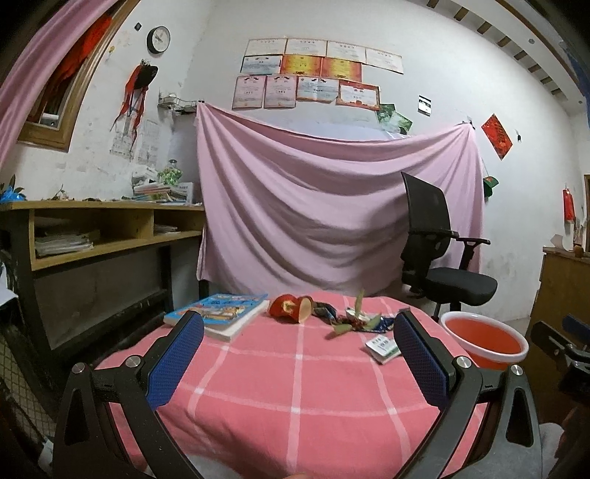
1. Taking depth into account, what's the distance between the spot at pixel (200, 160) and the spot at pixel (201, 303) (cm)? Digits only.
96.7
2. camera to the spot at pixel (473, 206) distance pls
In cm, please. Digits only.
117.6
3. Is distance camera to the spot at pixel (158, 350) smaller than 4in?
Yes.
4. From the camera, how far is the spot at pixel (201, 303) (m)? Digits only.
0.443
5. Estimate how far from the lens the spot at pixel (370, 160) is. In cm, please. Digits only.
119.2
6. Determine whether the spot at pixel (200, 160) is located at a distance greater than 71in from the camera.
No.
